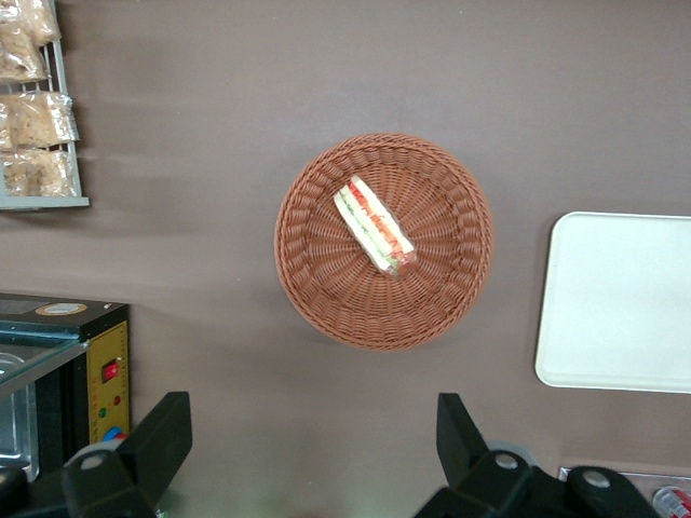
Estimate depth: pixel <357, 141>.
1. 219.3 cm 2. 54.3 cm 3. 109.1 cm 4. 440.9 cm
2.
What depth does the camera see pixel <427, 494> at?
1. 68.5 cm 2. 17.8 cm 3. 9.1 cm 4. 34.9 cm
1.
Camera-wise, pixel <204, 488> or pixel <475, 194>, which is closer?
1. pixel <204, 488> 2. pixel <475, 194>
2.
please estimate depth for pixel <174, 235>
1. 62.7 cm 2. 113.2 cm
1.
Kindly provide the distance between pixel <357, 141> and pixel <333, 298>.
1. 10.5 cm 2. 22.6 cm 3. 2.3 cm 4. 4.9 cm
2.
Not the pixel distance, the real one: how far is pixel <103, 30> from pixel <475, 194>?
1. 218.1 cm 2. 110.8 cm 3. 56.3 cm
3.
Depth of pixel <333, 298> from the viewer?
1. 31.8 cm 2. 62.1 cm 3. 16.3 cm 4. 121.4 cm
2.
